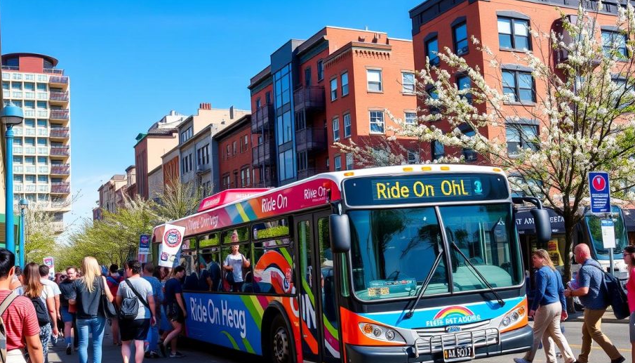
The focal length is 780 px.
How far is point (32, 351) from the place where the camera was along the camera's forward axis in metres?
5.69

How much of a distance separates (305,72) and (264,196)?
38.9 metres

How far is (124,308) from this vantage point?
36.1 feet

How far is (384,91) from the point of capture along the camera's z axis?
44.6m

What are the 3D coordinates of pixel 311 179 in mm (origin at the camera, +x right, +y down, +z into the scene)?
(-72, -27, 10049)

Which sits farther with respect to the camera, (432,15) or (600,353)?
(432,15)

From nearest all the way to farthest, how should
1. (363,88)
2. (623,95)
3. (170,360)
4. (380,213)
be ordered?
(380,213)
(170,360)
(623,95)
(363,88)

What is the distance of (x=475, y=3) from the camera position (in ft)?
115

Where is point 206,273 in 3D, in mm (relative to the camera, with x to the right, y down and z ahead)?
(-2036, 1689, 14382)

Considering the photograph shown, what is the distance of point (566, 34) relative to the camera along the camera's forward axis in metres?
35.7

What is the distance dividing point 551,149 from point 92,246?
169 ft

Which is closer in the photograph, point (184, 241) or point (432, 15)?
point (184, 241)

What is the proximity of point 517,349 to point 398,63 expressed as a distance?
124 ft

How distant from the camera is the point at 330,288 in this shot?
9.36 metres

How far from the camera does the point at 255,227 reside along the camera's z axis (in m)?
11.9

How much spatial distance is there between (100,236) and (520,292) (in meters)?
56.4

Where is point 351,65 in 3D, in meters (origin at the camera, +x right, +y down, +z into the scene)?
(1.94, -6.52, 43.95)

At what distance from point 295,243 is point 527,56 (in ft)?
46.0

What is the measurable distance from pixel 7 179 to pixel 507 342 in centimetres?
1401

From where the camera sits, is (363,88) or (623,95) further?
(363,88)

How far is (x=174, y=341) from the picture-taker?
582 inches

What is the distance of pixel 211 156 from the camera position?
66.7 m

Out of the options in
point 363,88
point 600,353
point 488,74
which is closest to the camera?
point 600,353
